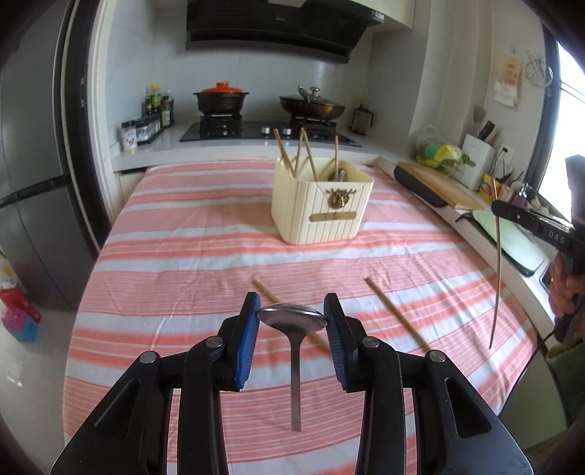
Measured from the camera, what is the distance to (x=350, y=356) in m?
0.07

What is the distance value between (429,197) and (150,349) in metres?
0.79

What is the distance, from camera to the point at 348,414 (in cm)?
18.9

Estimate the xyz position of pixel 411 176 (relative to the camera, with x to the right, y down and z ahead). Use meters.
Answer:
(0.425, -0.229, 0.688)

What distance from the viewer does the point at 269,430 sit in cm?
17.0

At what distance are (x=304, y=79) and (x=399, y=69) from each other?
0.55 meters

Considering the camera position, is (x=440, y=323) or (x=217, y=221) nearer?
(x=440, y=323)

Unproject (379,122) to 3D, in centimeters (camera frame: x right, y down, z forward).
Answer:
(51.1, -68.4, 109.4)

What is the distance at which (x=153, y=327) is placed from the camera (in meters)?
0.24

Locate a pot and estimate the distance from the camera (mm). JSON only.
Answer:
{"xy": [221, 97], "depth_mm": 748}

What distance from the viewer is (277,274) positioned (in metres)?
0.35

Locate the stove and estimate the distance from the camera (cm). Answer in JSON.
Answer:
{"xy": [267, 130], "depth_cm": 80.7}

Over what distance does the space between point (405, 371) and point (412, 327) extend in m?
0.28

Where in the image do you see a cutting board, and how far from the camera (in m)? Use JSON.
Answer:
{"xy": [439, 188], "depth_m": 0.595}

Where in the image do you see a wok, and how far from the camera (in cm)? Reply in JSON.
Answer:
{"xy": [313, 104], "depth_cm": 81.7}

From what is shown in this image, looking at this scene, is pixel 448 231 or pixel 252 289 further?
pixel 448 231

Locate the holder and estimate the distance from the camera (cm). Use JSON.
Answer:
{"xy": [322, 208], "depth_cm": 37.4}

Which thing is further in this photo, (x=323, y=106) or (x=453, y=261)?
(x=323, y=106)

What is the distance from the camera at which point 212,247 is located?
1.226 ft

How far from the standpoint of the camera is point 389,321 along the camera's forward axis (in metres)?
0.30

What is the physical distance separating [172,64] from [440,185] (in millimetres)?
1368

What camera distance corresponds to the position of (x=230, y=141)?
726 millimetres
